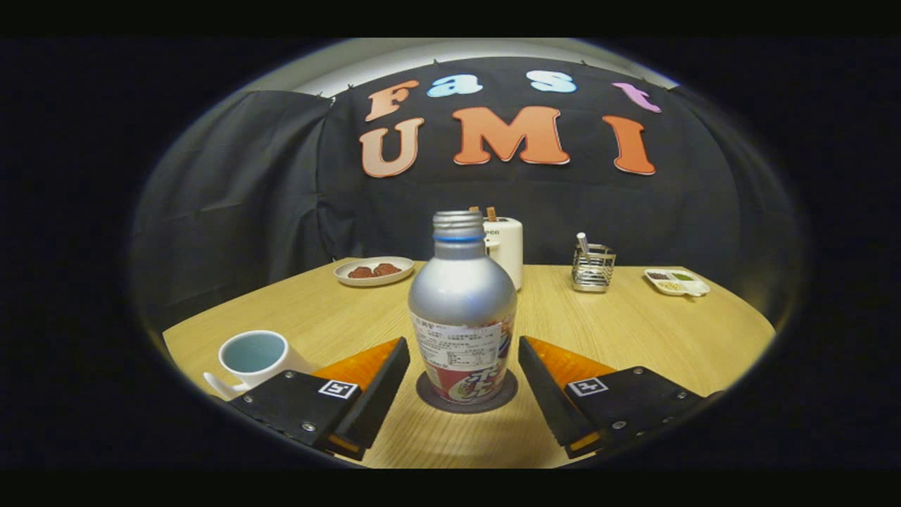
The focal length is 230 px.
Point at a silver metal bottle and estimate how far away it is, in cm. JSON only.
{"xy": [462, 310], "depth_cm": 12.6}
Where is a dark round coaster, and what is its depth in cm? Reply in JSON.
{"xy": [467, 408], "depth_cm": 16.1}
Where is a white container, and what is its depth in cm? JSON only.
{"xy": [505, 250], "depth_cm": 39.6}
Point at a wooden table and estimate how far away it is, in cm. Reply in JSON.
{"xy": [633, 331], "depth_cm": 24.7}
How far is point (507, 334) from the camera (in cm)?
14.6
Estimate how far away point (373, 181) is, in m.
0.855
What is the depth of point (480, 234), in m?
0.135
